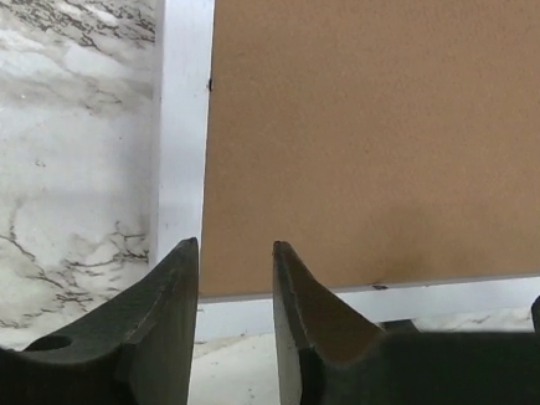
The 3D distance between the point at (45, 194) and the point at (466, 30) comes to 19.2 cm.
The distance from the point at (500, 350) to the point at (82, 183) is 18.9 cm.
The camera sees the point at (77, 239) at a depth of 20.3 cm.
The distance of the point at (261, 348) from the point at (308, 154) is about 10.7 cm.
The camera sees the point at (45, 194) at a depth of 19.4 cm.
